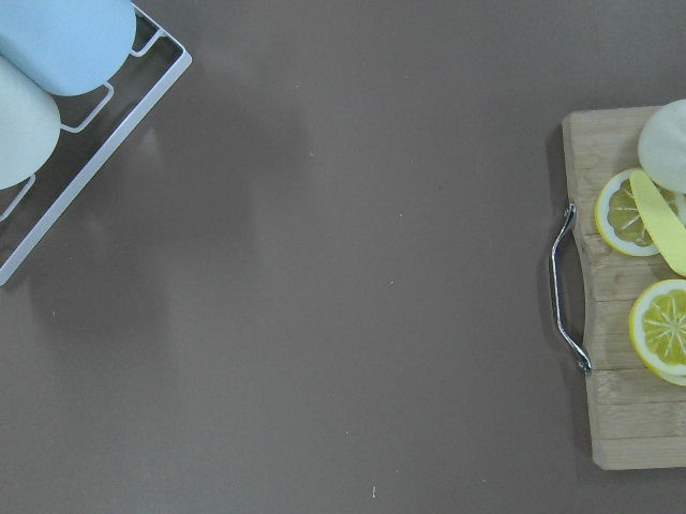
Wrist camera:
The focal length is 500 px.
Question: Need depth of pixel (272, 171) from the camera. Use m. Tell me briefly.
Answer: In this image, the depth of pixel (272, 171) is roughly 0.35m.

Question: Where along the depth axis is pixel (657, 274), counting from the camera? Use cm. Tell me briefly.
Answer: Pixel (657, 274) appears at a camera distance of 32cm.

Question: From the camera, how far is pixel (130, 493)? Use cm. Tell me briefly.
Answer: From the lens, pixel (130, 493) is about 34cm away.

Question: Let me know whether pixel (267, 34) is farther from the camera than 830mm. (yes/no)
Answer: No.

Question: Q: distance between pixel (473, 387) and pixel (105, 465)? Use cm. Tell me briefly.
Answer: The distance separating pixel (473, 387) and pixel (105, 465) is roughly 26cm.

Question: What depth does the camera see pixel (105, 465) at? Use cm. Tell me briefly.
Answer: In this image, the depth of pixel (105, 465) is roughly 34cm.

